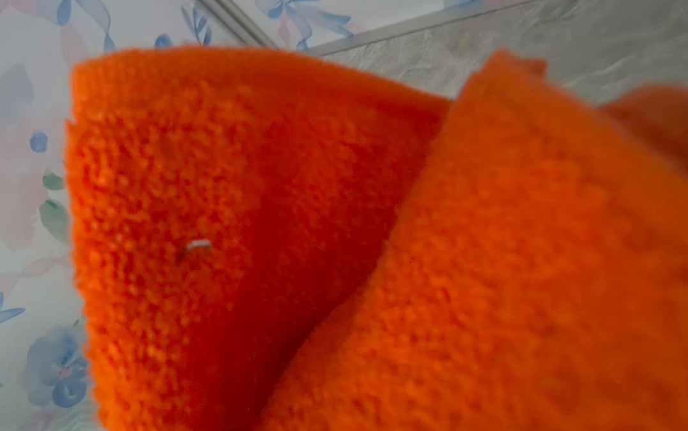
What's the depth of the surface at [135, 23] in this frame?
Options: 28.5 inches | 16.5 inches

28.5 inches

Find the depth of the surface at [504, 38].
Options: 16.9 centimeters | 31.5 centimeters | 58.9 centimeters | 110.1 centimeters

58.9 centimeters

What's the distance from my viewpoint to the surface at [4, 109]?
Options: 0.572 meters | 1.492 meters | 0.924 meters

0.572 meters

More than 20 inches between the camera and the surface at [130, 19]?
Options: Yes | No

Yes

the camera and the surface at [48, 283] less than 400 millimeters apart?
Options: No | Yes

No

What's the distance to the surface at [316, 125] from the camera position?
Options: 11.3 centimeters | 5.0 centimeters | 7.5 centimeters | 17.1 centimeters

7.5 centimeters

